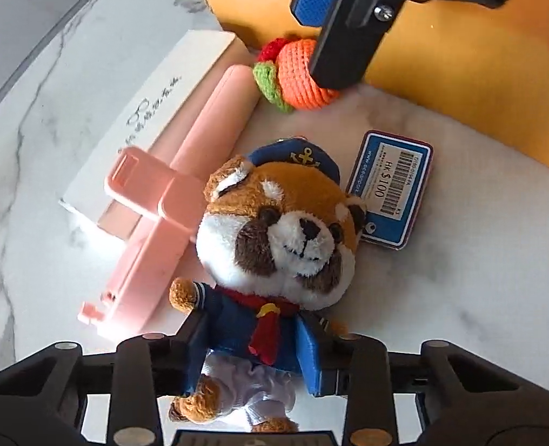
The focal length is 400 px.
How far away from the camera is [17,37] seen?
1239 mm

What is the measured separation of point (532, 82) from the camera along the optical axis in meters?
0.153

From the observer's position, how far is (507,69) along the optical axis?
158 mm

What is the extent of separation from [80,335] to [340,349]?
0.194 m

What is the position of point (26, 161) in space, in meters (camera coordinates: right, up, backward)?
(-0.232, 0.058, -0.326)

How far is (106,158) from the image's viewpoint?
9.75 inches

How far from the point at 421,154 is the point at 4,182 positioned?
14.21 inches

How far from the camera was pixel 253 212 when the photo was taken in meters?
0.149

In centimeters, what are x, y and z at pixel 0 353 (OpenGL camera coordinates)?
(-20.8, -10.1, -24.5)

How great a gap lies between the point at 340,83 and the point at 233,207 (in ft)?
0.197

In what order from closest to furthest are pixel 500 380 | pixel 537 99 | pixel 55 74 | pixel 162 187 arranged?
pixel 500 380
pixel 537 99
pixel 162 187
pixel 55 74

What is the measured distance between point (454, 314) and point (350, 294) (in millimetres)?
53

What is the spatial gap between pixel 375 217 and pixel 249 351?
0.100 metres

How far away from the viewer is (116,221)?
23.7 cm

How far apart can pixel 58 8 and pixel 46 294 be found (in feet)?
5.262

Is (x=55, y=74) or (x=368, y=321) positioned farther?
(x=55, y=74)

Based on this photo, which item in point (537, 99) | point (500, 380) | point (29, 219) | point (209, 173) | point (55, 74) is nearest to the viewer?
point (500, 380)

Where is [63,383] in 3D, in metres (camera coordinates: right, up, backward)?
(-0.044, -0.034, -0.072)

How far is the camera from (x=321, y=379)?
4.02 inches

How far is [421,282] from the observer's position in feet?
0.618

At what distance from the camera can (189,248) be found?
0.746 ft

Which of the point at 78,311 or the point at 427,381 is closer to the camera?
the point at 427,381

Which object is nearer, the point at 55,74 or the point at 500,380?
the point at 500,380
